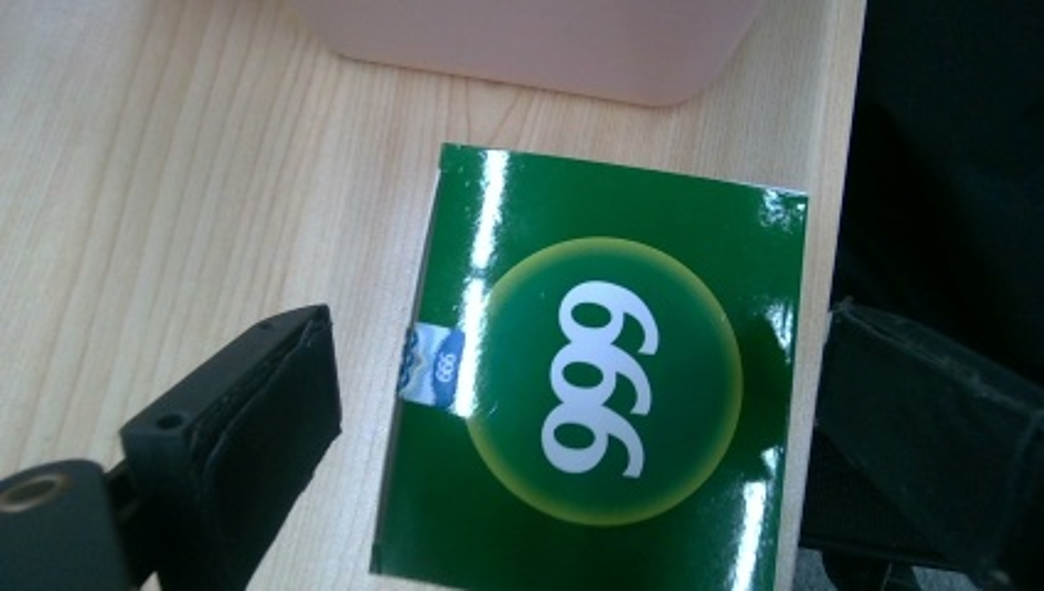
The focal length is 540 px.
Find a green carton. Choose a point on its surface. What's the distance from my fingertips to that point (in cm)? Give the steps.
Where the fingertips would meet: pixel (567, 331), depth: about 11.4 cm
Green carton: pixel (589, 446), depth: about 10.2 cm
Ahead = object depth - fingertip depth = 10.2 - 11.4 = -1.2 cm
Right of the fingertips: about 0.3 cm
Down from the fingertips: about 2.1 cm
Straight-line distance = sqrt(ahead^2 + right^2 + down^2) = sqrt((-1.2)^2 + 0.3^2 + 2.1^2) = 2.4 cm
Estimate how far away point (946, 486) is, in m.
0.069
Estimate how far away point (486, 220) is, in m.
0.108
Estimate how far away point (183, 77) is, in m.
0.198
